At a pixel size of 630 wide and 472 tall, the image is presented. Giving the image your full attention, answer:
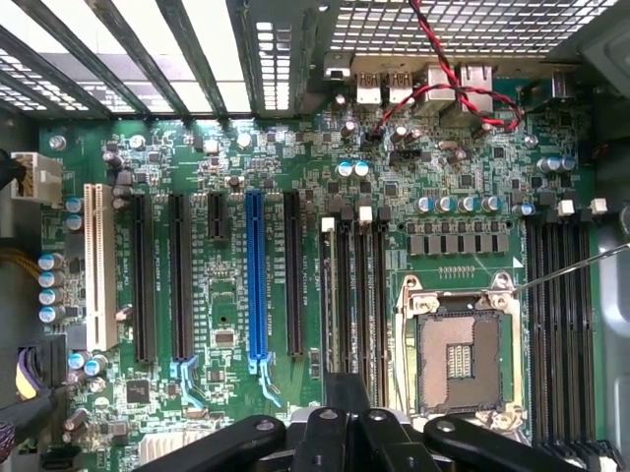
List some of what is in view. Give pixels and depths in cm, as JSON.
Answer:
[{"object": "empty CPU socket", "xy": [461, 354], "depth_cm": 22.8}]

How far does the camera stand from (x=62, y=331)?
209 millimetres

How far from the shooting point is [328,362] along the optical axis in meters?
0.22

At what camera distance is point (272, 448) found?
3.51 inches

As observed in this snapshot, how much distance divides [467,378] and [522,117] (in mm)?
160

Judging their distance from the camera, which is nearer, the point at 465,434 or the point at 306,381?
the point at 465,434

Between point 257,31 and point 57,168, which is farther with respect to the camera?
point 57,168

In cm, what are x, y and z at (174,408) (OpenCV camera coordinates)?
(-7.8, 9.4, 21.4)

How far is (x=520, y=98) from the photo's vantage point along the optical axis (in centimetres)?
23.0

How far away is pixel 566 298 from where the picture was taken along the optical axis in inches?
8.98

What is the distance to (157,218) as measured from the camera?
21.5cm

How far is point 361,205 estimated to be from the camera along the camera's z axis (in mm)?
217

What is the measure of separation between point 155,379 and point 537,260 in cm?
23.2

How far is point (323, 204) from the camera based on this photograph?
0.22 m

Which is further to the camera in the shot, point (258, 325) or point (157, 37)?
point (258, 325)

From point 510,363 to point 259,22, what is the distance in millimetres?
225

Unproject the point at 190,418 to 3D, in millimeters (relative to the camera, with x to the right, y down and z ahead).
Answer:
(-69, 99, 215)

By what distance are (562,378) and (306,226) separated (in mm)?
180
